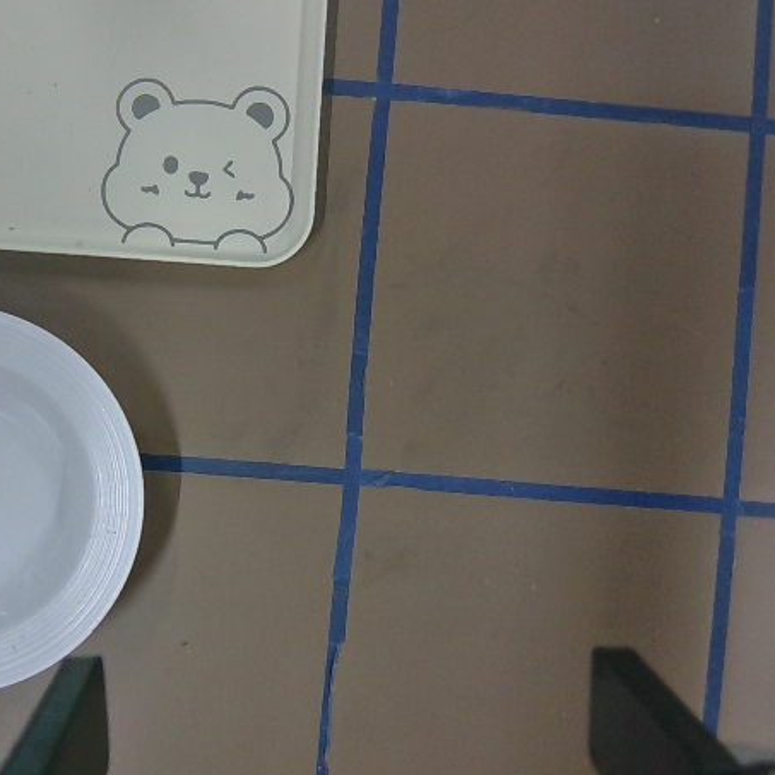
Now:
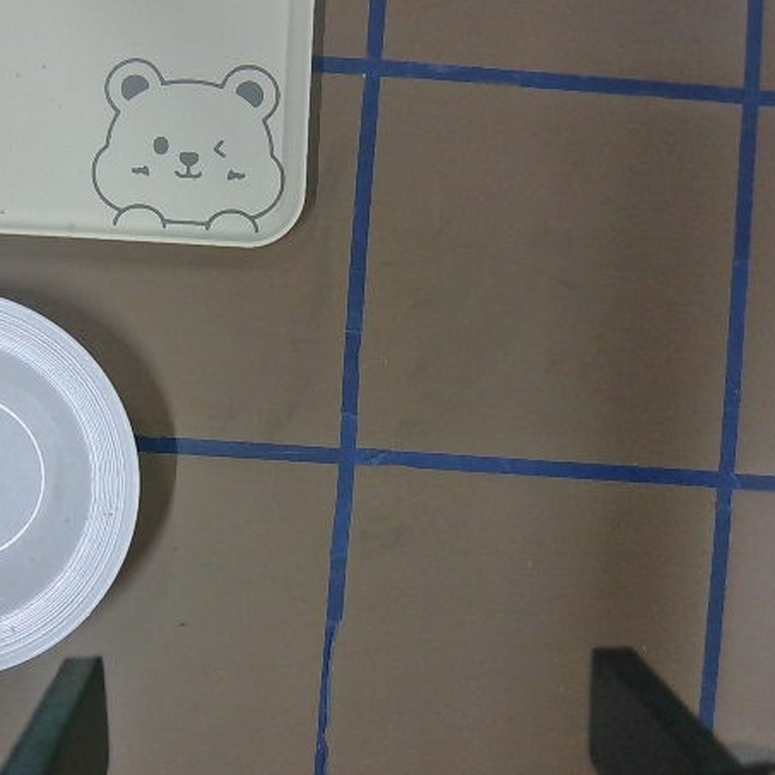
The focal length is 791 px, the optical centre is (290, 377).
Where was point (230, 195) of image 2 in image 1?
[238, 215]
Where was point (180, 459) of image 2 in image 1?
[184, 477]
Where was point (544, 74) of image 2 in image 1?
[553, 100]
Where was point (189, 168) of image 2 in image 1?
[198, 188]
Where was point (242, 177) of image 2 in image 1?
[251, 197]
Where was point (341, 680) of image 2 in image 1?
[342, 702]
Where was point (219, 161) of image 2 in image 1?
[229, 181]
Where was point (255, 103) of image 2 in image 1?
[266, 124]
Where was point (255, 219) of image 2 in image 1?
[264, 240]
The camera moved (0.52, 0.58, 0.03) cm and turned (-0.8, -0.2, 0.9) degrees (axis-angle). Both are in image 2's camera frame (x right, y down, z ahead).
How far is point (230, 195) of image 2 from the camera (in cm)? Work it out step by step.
Match in image 1: (238, 215)
Lens distortion: small
Without the rotation = (238, 215) rotated by (0.8, 0.2, -0.9) degrees = (238, 204)
Parallax in y = 204 − 195 = 9 px, too small to triangulate
Estimated depth ≈ 47.9 cm
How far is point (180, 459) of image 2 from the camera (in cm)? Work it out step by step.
Match in image 1: (184, 477)
Lens distortion: small
Without the rotation = (184, 477) rotated by (0.8, 0.2, -0.9) degrees = (188, 467)
Parallax in x = 188 − 180 = 8 px, too small to triangulate
Estimated depth ≈ 48.4 cm
